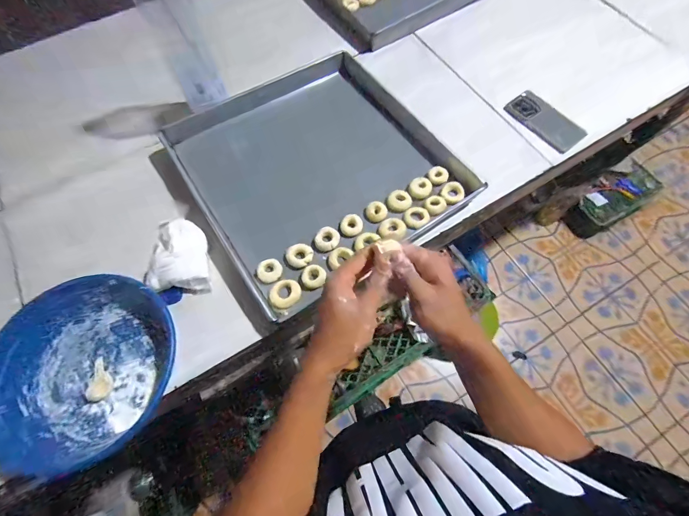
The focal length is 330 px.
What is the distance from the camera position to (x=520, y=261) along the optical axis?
1.608 m

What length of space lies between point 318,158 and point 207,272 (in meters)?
0.384

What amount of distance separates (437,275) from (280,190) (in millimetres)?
541

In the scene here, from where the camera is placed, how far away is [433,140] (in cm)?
67.2

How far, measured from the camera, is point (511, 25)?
4.136ft

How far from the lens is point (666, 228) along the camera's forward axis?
5.615 ft

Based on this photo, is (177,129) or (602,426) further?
(602,426)

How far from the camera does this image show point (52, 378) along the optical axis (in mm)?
527

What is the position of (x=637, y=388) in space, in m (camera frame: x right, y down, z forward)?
(1.248, 0.560, 1.413)

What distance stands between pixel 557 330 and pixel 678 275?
2.378ft

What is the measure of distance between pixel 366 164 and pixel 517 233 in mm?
1176

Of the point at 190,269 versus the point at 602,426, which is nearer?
the point at 190,269

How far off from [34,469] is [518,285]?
1.691 metres

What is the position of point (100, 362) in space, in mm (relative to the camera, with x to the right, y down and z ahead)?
(-396, 171, 538)

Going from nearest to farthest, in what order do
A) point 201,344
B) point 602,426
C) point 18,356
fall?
point 18,356 → point 201,344 → point 602,426

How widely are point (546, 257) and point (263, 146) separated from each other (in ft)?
4.814

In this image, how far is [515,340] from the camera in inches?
58.55

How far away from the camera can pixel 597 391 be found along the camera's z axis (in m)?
1.398

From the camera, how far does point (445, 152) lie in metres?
0.661

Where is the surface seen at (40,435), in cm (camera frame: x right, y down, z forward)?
(-44.6, 26.1, 48.6)

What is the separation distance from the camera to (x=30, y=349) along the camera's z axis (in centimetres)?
51.3

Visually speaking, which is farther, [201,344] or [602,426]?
[602,426]

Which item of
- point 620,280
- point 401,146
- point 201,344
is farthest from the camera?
point 620,280
